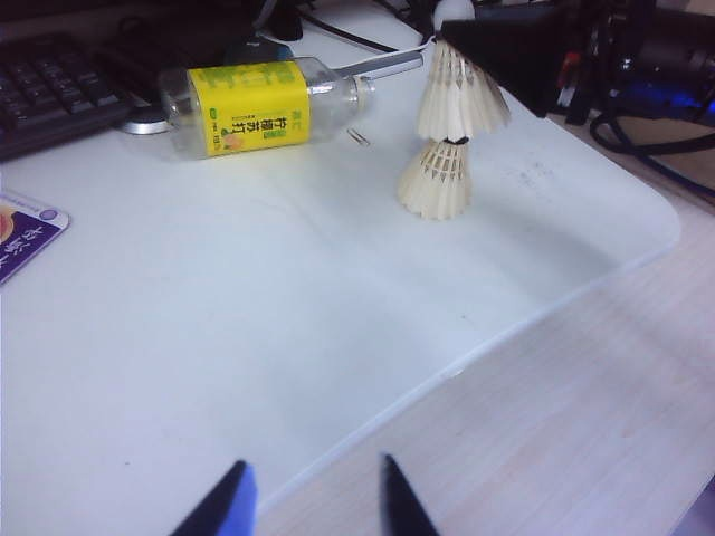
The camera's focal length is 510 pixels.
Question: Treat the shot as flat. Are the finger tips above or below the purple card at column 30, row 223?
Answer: below

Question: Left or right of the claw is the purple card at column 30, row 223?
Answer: left

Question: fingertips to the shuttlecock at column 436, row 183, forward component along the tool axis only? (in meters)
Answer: about 0.301 meters

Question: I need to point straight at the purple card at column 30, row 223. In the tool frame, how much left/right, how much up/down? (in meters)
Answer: left: 0.214 meters, down: 0.057 meters

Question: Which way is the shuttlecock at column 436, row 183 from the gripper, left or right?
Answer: right

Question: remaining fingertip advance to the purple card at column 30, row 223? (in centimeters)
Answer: about 24.1 centimeters

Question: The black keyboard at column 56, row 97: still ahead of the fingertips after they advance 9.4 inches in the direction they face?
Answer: yes

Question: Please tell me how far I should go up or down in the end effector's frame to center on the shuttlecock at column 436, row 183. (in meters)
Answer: down: 0.049 meters

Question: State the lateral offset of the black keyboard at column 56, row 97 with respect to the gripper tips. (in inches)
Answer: left: 9.1 inches

